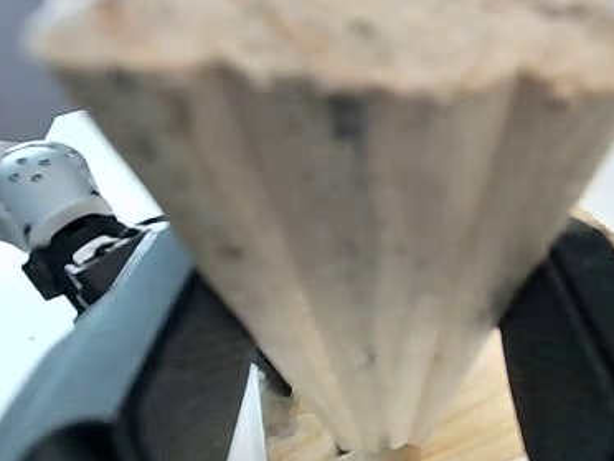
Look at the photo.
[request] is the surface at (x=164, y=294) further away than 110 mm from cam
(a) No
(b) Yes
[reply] (a)
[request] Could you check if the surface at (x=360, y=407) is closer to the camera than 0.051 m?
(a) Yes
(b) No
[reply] (b)
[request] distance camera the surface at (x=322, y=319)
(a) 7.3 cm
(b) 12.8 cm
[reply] (a)
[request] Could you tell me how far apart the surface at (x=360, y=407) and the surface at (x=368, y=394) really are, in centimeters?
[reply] 1.0 cm
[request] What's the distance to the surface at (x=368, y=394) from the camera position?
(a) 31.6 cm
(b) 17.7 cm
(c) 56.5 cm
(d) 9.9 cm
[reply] (d)
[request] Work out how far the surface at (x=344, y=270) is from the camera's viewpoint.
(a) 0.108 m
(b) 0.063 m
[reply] (b)
